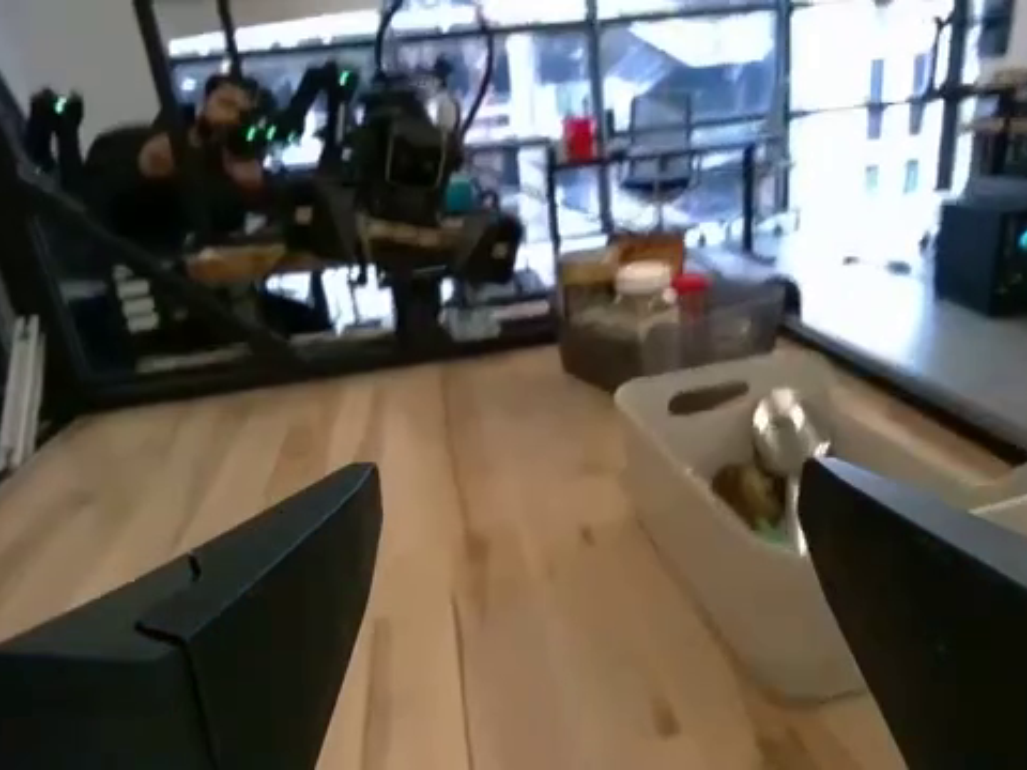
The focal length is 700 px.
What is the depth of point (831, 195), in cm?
441.0
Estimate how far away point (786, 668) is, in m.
0.287
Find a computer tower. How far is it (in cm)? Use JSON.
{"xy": [995, 234], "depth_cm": 309.0}
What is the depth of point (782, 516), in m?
0.399
